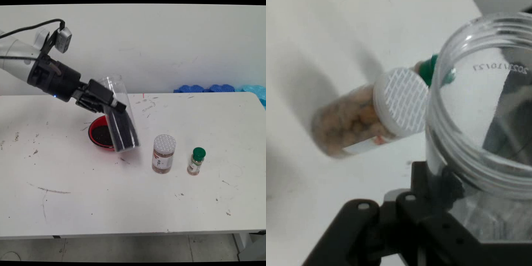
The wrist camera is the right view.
How far is the spot at pixel (x=329, y=159) from me, looking through this camera, in millimeters? Answer in a sentence. Answer: It's about 429mm away.
Is it the spot at pixel (x=353, y=190) or the white-capped jar at (x=377, y=117) that's closer to the camera? Answer in a sentence. Answer: I'd say the white-capped jar at (x=377, y=117).
What is the depth value of the spot at pixel (x=316, y=180), in millimeters? Tell me briefly. Answer: About 412mm.
Taking depth into account, what's the distance between the white-capped jar at (x=377, y=117) and the spot at pixel (x=316, y=180), in millimeters? Tell me briefly. Answer: Roughly 107mm.
How far would I have to move to get from the spot at pixel (x=353, y=190) to the spot at pixel (x=402, y=212) in a straight line, in millimeters? Tell me briefly. Answer: Straight line: 310mm.
what is distance of the spot at pixel (x=402, y=212) to the camera
[millimeters] Tell me briefly. Answer: Looks like 137mm.
